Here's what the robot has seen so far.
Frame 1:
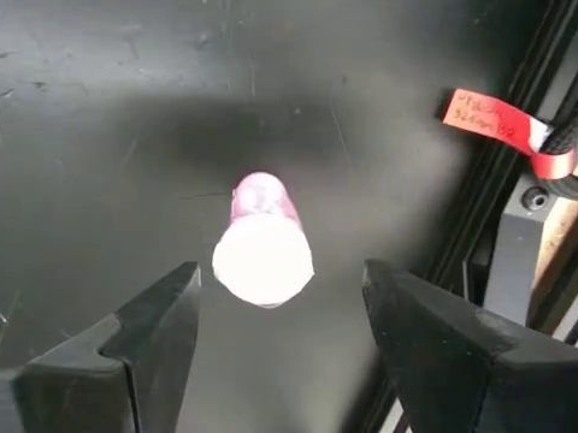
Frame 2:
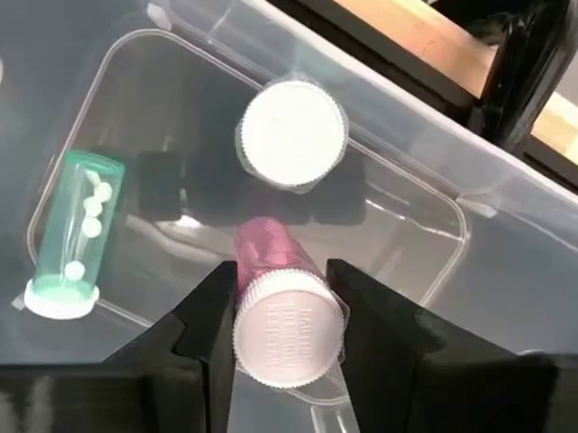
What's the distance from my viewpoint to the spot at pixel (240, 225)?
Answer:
15.9 cm
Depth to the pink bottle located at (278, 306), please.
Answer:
8.1 cm
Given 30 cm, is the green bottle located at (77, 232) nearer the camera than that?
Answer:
Yes
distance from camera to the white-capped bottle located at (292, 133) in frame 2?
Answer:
9.4 cm
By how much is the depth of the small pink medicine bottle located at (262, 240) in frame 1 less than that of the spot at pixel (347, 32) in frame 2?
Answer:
5.5 cm
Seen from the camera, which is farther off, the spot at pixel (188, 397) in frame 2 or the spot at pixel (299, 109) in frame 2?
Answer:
The spot at pixel (299, 109) in frame 2
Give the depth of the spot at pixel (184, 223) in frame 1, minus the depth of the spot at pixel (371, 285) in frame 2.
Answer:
8.1 cm
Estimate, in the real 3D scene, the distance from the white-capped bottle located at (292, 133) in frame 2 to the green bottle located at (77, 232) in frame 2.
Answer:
10.4 cm
